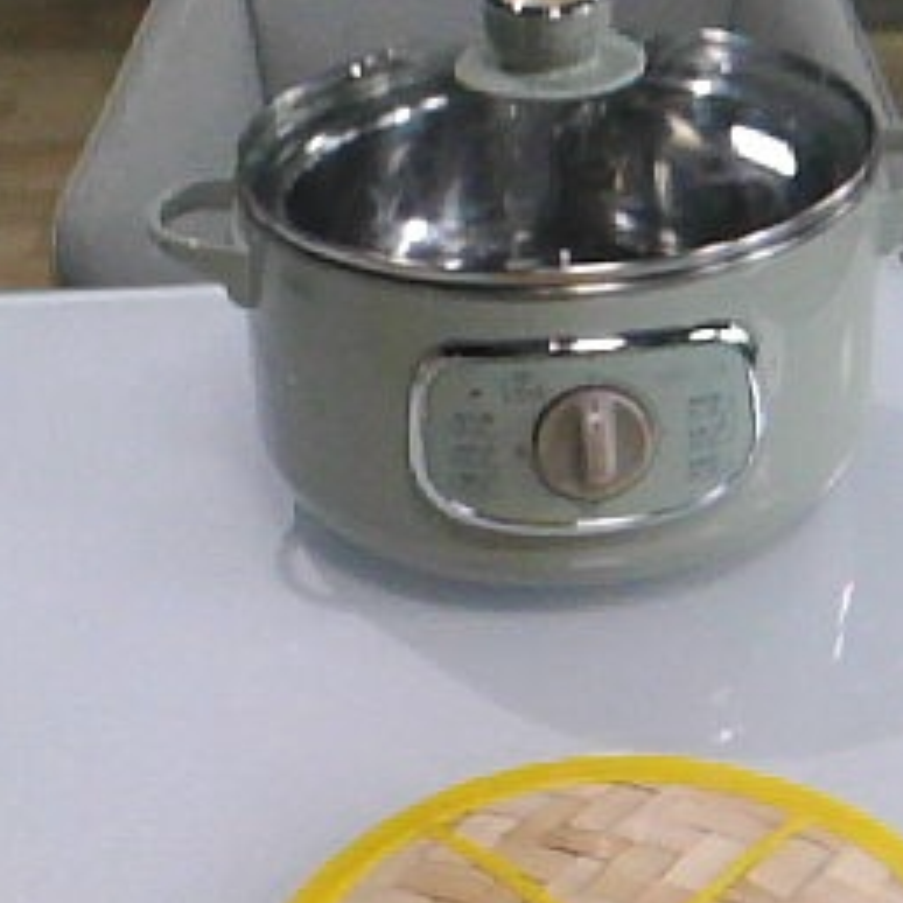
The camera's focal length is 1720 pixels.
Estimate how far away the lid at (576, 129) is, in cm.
65.2
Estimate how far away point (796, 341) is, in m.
0.598
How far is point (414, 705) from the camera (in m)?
0.607
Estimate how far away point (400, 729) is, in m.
0.597
